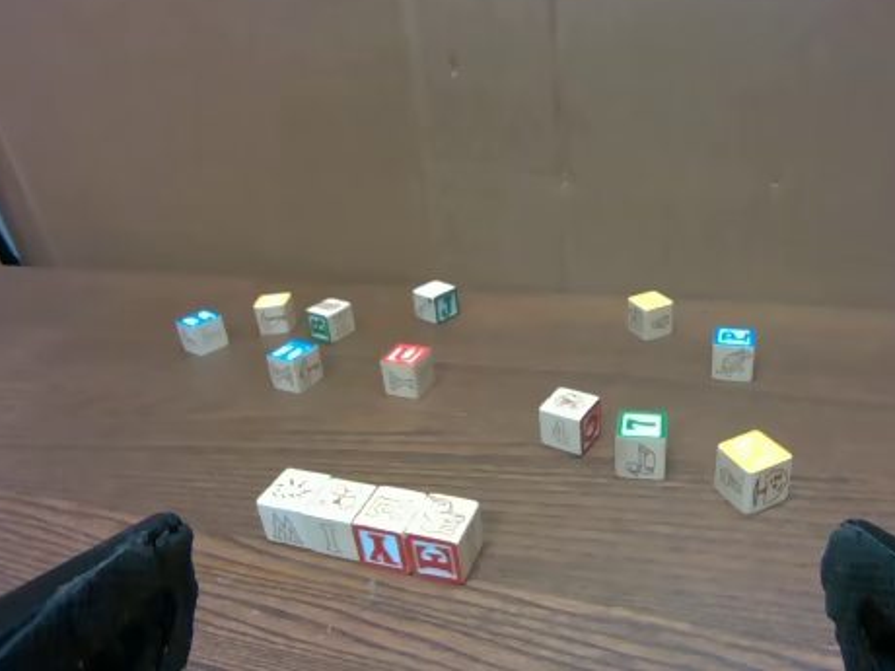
In the real world, how wide is the pale cube at 751,458?
1.5 inches.
